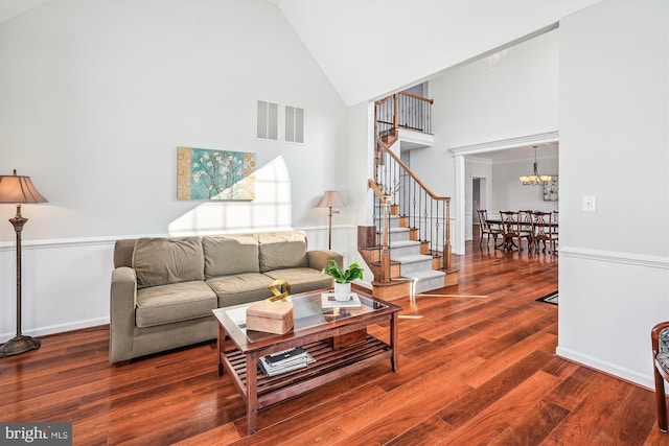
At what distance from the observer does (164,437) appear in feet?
5.56

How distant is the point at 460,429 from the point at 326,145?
3768mm

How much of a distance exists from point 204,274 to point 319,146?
7.69 ft

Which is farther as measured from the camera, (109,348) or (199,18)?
(199,18)

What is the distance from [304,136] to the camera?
14.7ft

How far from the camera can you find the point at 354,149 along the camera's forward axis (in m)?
4.75

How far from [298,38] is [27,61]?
2.91m

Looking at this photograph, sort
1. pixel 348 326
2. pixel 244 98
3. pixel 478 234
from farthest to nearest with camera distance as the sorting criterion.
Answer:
pixel 478 234 > pixel 244 98 > pixel 348 326

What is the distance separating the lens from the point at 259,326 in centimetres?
193

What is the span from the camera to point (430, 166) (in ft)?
26.6

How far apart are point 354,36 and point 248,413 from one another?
4.00 meters

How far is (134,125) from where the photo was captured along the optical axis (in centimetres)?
334

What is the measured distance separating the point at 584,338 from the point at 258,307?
7.91ft

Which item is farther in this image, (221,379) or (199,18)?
(199,18)

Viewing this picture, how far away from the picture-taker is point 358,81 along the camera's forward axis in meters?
4.39

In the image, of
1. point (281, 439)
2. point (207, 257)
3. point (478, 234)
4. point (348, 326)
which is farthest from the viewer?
point (478, 234)

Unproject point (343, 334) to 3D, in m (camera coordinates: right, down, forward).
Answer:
(0.06, 0.78, 2.28)

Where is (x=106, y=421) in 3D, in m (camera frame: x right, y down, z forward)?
(-1.27, 1.11, 1.81)

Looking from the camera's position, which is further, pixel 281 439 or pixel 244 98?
pixel 244 98

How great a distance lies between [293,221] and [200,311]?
1.98 metres

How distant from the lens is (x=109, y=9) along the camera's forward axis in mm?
3199

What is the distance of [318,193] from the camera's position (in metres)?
4.64

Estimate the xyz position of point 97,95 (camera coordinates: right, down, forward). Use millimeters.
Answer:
(-2297, -1237, 3158)
